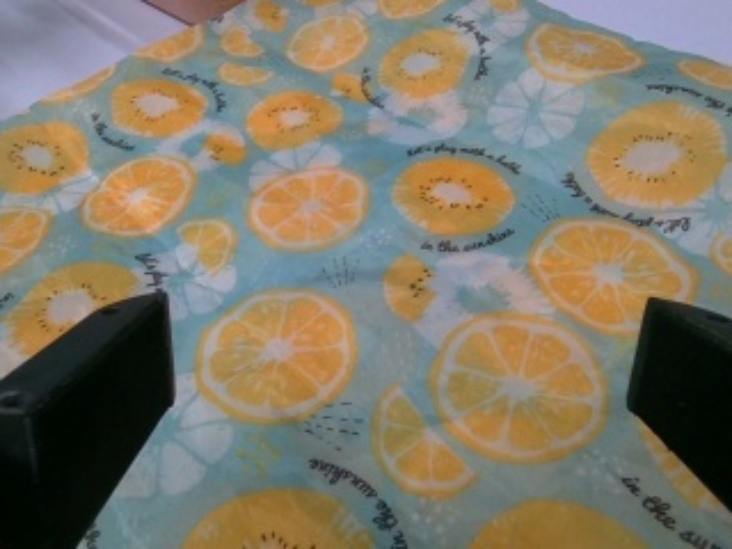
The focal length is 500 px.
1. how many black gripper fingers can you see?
two
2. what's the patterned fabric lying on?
a plain white surface
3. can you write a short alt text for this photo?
a teal cloth printed with orange slices and black lettering, seen between black gripper fingers.
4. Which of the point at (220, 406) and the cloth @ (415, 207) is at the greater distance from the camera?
The cloth @ (415, 207) is more distant.
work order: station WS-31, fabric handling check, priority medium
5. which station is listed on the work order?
the work order lists station WS-31.
